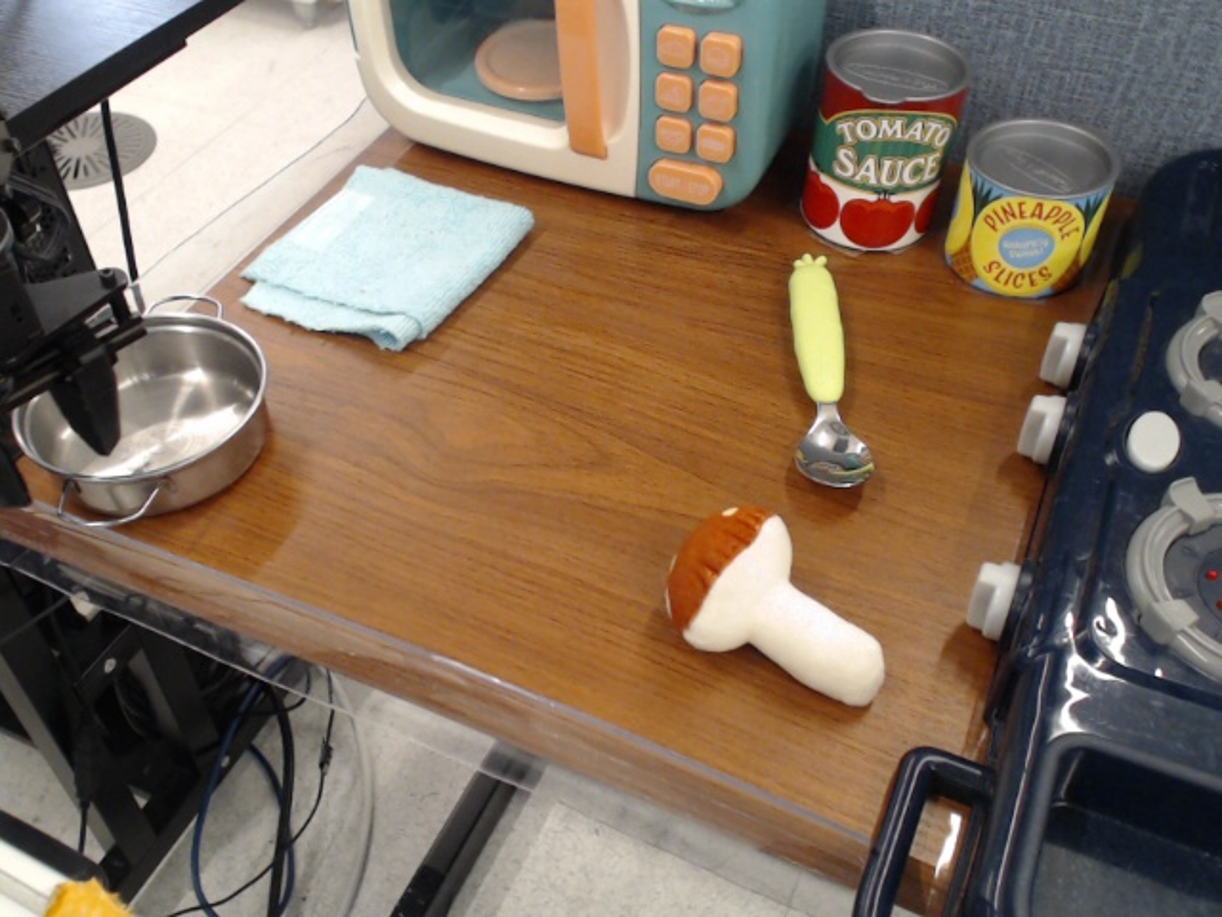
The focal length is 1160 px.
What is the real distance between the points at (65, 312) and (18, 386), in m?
0.032
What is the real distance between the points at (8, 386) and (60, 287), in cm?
4.0
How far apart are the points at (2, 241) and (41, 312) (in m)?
0.049
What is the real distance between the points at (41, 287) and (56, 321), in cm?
2.1
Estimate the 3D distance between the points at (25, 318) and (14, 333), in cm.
0.6
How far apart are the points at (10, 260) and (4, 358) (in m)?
0.036
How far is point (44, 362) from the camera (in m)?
0.421
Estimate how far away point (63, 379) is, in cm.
42.9
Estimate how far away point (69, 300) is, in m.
0.417
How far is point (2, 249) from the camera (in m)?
0.368
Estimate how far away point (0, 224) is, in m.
0.373
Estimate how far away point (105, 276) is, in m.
0.427
